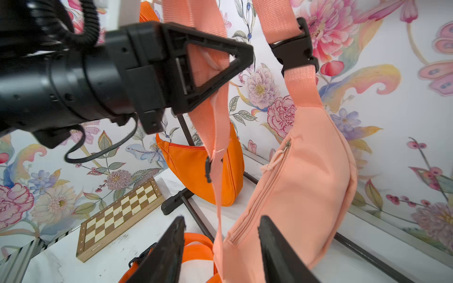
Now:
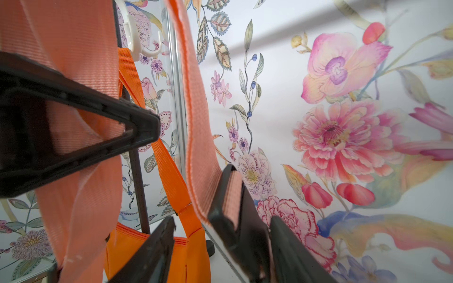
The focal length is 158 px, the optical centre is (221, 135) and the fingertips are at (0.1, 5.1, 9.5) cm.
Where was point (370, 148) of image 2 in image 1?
[339, 28]
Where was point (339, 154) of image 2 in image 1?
[319, 42]
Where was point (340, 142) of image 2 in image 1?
[319, 32]
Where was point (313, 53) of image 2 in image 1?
out of view
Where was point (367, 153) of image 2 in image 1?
[337, 33]
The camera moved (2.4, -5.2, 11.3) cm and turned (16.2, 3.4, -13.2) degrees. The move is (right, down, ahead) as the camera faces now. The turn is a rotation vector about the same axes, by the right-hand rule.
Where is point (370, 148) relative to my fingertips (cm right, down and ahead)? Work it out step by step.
Match in image 1: (339, 28)
Lens distortion: small
Corrected for the turn = (339, 28) rotated by (-16.2, -3.4, 13.2) degrees = (327, 110)
Disparity in x = 327 - 370 = -43 px
Pixels from centre = 327 - 221 = 106 px
Depth = (focal length * move right - pixels from centre * move ahead) / disparity = (158 * 2.4 - 106 * 11.3) / (-43) = (379.2 - 1197.8) / (-43) = -818.6 / (-43) = 19.0 cm
Right of the camera = (x - centre x) * depth / focal length = (370 - 221) * 19.0 / 158 = 17.9 cm
Down from the camera = (y - centre y) * depth / focal length = (148 - 135) * 19.0 / 158 = 1.6 cm
From the fingertips = (right, down, depth) - fingertips = (17.9, 1.6, 19.0) - (0.1, 5.1, 9.5) = (17.8, -3.5, 9.5) cm
Between the fingers? no
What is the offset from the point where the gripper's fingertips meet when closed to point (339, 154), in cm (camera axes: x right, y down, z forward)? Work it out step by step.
Match in image 1: (319, 42)
Lens distortion: small, but non-square pixels can throw off triangulation
Estimated depth ≈ 21.2 cm
Right of the camera ≈ 15.9 cm
Down from the camera ≈ 2.4 cm
From the fingertips = (right, down, depth) - fingertips = (15.9, 2.4, 21.2) - (0.1, 5.1, 9.5) = (15.8, -2.7, 11.7) cm
Between the fingers? no
